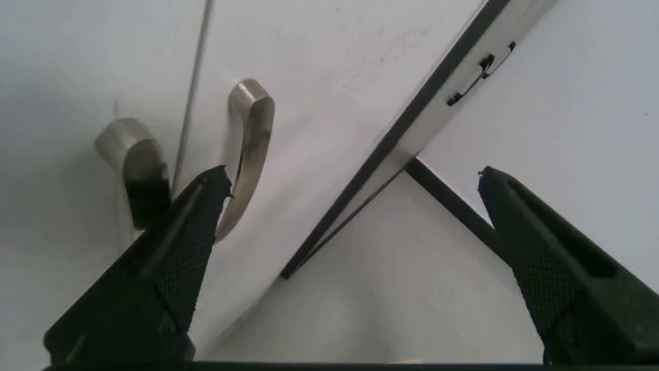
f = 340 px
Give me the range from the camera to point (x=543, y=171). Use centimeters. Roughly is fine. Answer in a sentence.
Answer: The depth at point (x=543, y=171) is 94 cm.
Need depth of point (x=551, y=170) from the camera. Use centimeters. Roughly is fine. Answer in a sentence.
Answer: The depth at point (x=551, y=170) is 93 cm.
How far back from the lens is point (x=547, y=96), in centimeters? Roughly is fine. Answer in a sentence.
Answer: The z-distance from the camera to point (x=547, y=96) is 86 cm.
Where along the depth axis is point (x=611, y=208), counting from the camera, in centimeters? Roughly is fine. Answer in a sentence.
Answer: The estimated depth of point (x=611, y=208) from the camera is 89 cm.
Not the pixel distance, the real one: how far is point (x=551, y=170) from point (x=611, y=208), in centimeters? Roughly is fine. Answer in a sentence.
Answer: The direct distance between point (x=551, y=170) and point (x=611, y=208) works out to 18 cm.
